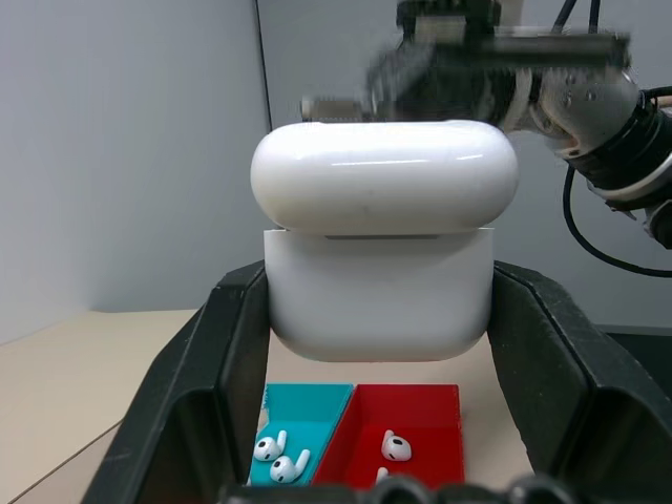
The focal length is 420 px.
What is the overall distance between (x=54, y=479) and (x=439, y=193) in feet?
1.16

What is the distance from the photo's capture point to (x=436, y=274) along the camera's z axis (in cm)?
8.4

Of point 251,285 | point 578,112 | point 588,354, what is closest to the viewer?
point 588,354

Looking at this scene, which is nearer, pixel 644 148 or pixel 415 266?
pixel 415 266

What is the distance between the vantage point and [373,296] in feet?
0.28

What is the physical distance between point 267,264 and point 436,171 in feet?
0.13

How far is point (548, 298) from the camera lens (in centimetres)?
7.3

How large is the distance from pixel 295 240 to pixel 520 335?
4.7 centimetres

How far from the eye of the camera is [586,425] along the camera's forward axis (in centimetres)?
6.0

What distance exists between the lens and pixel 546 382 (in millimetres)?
66

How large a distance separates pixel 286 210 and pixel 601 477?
6.6 cm

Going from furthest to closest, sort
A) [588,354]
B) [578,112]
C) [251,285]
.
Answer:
1. [578,112]
2. [251,285]
3. [588,354]

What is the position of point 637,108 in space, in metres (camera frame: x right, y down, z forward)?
(0.177, -0.085, 0.240)

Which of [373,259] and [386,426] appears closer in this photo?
[373,259]

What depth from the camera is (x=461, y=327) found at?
85 millimetres

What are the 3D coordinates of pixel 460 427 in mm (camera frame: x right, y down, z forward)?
(81, 114, 269)

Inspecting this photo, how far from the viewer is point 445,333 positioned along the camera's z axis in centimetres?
8.5

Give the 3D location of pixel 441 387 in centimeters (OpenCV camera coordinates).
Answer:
(7.3, 9.4, 28.7)

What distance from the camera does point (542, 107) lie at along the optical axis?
0.23m

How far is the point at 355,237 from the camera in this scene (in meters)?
0.08

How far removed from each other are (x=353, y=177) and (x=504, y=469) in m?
0.24

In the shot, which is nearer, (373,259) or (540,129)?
(373,259)
